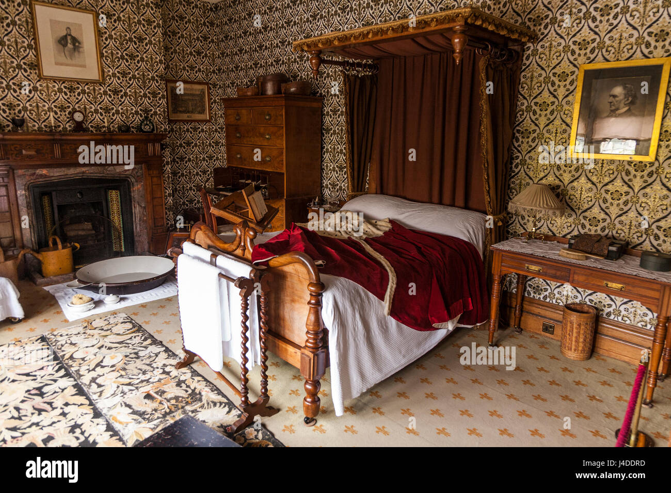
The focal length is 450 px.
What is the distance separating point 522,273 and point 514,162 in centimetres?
112

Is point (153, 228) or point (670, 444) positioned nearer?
point (670, 444)

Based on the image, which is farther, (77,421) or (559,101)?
(559,101)

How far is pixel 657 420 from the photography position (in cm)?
287

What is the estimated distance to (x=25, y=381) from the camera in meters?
3.24

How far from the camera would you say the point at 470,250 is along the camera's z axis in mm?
3852

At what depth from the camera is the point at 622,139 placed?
344cm

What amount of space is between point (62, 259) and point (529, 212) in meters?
5.16

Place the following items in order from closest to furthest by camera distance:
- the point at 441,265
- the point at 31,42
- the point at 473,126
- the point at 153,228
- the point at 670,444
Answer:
1. the point at 670,444
2. the point at 441,265
3. the point at 473,126
4. the point at 31,42
5. the point at 153,228

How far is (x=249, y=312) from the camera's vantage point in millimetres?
2875

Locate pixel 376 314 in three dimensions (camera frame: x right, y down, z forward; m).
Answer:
(0.27, 0.45, 3.00)

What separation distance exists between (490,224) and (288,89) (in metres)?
2.93

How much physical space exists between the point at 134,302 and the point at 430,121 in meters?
3.55

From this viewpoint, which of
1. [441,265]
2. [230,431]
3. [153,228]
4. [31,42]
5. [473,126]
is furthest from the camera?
[153,228]

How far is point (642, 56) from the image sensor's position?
3.28 m

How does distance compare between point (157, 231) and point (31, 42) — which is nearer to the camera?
point (31, 42)

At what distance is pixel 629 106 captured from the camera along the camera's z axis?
11.1 feet

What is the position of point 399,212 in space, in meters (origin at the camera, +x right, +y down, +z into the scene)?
(0.62, -0.33, 4.40)

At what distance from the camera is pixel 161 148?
627cm

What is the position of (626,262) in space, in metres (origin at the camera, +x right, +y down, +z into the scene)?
(2.09, 0.12, 3.25)

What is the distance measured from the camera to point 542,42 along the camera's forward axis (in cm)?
376

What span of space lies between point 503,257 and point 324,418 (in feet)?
6.18

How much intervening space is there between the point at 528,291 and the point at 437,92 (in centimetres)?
207
